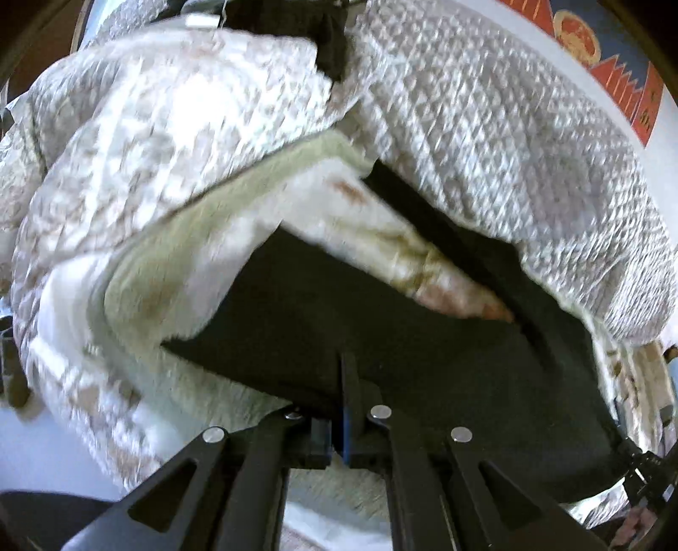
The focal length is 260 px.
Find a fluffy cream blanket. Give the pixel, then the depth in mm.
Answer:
[178,271], 151 mm

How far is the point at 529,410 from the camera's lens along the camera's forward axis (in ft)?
0.546

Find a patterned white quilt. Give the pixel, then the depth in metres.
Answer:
[148, 127], 0.132 metres

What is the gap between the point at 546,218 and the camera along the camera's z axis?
1.374 feet

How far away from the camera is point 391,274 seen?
250 millimetres

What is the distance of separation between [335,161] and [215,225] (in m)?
0.244

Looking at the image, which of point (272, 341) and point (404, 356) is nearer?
point (272, 341)

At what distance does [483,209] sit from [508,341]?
13.55 inches

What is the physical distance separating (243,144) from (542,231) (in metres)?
0.594

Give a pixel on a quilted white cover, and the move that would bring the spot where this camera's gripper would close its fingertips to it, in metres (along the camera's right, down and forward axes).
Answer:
[509,140], offset (0.358, -0.343, 0.249)

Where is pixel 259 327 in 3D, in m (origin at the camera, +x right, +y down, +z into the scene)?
(-0.043, 0.021, 0.143)

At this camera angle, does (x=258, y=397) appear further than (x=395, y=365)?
No

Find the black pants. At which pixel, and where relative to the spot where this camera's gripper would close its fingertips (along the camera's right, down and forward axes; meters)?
(403,339), offset (0.047, -0.001, 0.041)

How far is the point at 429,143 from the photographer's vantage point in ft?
1.374

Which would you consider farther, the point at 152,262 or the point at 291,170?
the point at 291,170

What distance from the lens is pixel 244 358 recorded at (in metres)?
0.125

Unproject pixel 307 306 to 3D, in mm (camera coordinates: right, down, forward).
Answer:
(-17, 10, 161)

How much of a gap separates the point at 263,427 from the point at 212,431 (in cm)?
1.7

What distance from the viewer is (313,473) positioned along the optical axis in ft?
0.370

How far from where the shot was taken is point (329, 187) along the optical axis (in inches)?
11.63

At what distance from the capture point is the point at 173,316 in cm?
13.5
